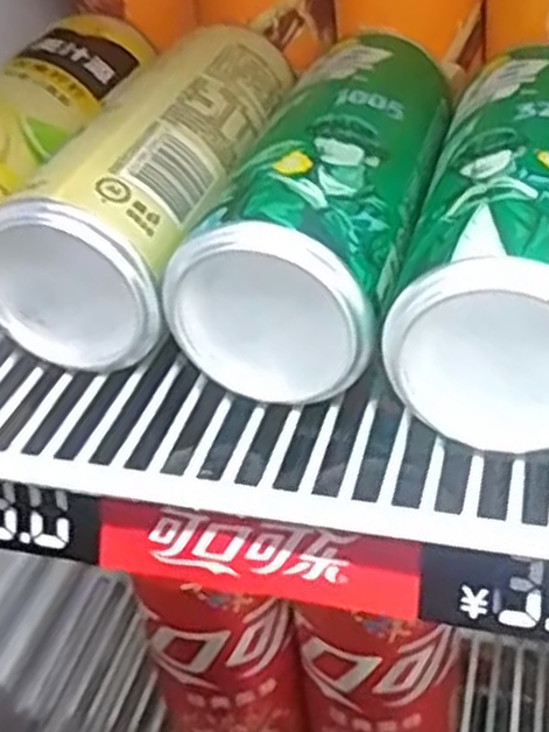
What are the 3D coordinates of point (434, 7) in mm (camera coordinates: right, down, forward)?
(57, -128, 314)

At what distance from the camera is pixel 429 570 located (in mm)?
205

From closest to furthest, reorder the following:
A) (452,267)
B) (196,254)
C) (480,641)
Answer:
(452,267) → (196,254) → (480,641)

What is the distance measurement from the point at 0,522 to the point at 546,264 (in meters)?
0.15

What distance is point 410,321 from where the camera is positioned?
8.09 inches

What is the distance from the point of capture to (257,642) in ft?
1.05

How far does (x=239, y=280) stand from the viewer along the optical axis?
229 mm

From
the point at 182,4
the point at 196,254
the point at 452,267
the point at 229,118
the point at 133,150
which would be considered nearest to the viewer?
the point at 452,267

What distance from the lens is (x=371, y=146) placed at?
0.25 m

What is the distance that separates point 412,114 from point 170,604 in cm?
17.7

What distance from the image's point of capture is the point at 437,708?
32.8 centimetres

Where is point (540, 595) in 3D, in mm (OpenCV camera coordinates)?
(57, 49, 199)

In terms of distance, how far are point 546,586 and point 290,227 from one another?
0.323ft

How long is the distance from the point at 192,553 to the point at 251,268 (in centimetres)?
6.9

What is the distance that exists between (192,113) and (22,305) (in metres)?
0.08

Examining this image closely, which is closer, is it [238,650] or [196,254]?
[196,254]

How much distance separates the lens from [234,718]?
342 mm

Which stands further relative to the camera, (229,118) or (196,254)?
(229,118)

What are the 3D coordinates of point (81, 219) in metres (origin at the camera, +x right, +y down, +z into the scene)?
(-0.050, -0.038, 0.239)

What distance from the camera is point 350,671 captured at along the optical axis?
306 mm

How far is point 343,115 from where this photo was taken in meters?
0.26

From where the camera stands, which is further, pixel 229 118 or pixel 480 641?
pixel 480 641

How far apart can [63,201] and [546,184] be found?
0.401 feet
